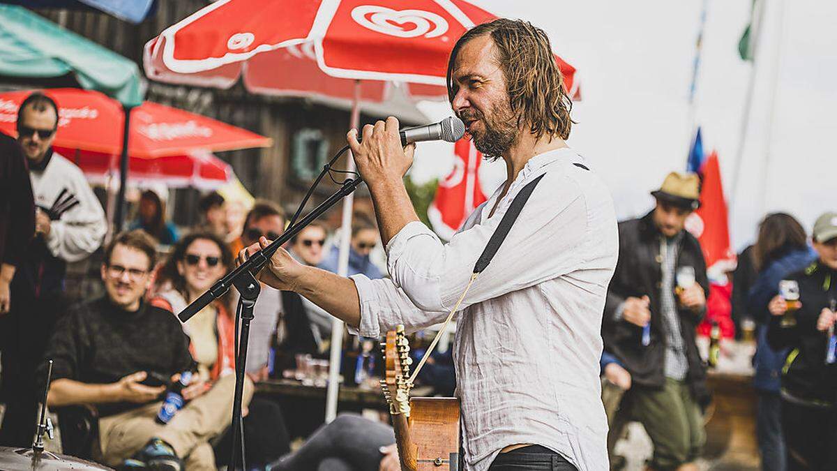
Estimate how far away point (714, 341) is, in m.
7.84
